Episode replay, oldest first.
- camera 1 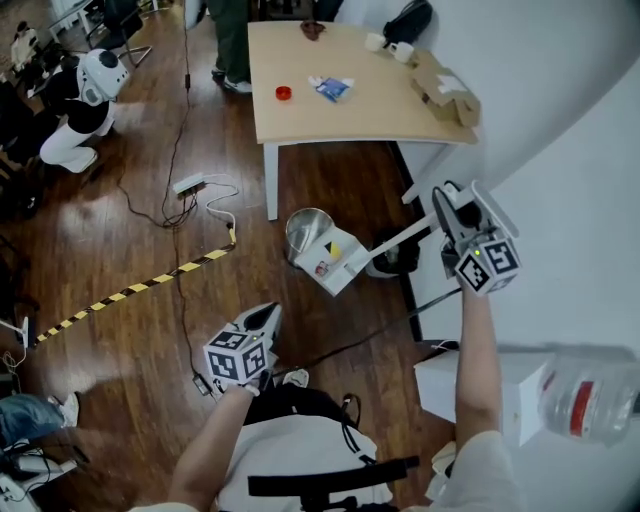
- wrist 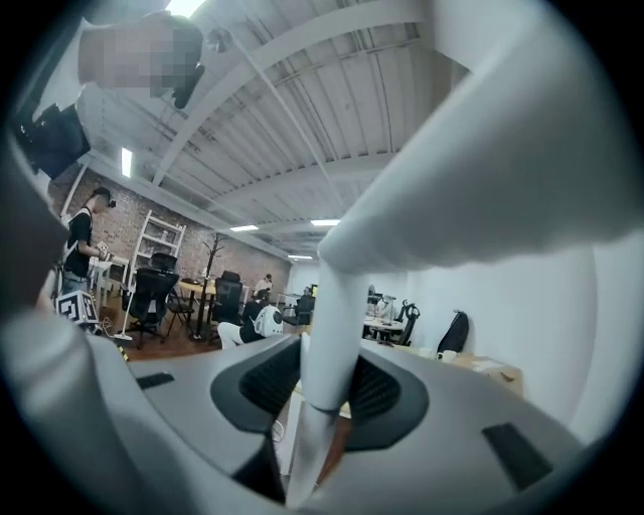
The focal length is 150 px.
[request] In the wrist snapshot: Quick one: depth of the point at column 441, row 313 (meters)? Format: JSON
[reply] {"estimate_m": 1.41}
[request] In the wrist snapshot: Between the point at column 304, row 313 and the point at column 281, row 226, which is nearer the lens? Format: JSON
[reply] {"estimate": "point at column 304, row 313"}
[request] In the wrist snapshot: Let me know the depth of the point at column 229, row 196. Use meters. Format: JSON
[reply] {"estimate_m": 3.14}
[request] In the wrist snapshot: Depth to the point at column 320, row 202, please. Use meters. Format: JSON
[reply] {"estimate_m": 3.36}
